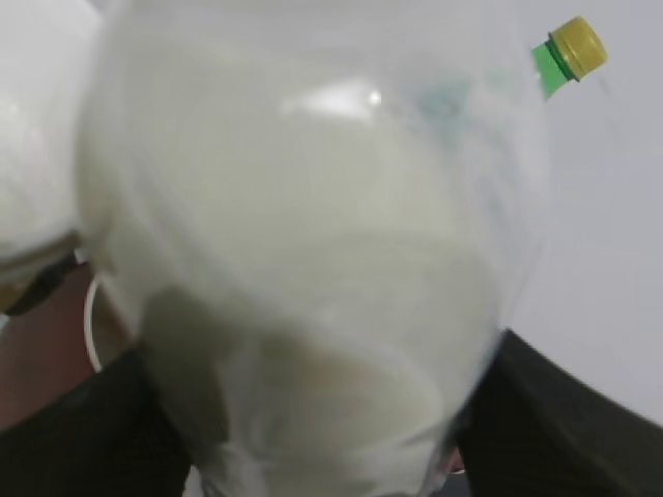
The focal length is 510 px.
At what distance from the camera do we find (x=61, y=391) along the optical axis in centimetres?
15.5

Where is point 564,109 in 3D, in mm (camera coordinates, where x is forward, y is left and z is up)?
(334, -150, 78)

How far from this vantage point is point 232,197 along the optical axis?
193 mm

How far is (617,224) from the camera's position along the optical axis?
31.6 centimetres

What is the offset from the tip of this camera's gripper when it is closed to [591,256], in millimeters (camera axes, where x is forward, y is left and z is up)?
(204, -164, 8)

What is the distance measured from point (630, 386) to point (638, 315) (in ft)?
0.144

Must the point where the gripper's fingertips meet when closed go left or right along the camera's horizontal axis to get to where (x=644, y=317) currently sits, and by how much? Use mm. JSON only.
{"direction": "right", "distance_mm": 187}

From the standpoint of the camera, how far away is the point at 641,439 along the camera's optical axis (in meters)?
0.066

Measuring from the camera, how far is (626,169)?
0.316 m

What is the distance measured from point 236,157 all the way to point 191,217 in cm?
3.4

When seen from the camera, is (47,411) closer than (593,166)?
Yes

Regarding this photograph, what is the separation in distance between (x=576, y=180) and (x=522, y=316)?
97 millimetres

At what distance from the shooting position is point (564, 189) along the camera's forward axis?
0.335 m

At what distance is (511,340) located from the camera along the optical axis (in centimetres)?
9.7

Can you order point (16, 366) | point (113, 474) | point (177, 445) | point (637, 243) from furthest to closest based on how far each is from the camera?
point (637, 243)
point (16, 366)
point (177, 445)
point (113, 474)

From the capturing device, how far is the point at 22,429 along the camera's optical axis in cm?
6.9

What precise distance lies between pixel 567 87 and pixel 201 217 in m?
0.263

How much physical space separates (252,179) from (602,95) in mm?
245

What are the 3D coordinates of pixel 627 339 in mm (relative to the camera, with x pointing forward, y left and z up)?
(312, -178, -67)

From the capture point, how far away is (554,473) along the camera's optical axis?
68 mm

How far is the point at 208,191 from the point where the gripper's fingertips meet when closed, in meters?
0.096

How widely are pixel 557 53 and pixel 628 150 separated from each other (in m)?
0.095

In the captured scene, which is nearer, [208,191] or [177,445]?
[177,445]

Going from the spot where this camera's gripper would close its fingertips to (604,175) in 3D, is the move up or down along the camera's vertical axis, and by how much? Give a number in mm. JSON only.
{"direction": "up", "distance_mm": 59}

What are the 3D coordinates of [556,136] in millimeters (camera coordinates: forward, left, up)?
(337, -147, 62)

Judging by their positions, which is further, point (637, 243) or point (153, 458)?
point (637, 243)

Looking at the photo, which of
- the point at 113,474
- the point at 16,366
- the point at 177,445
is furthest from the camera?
the point at 16,366
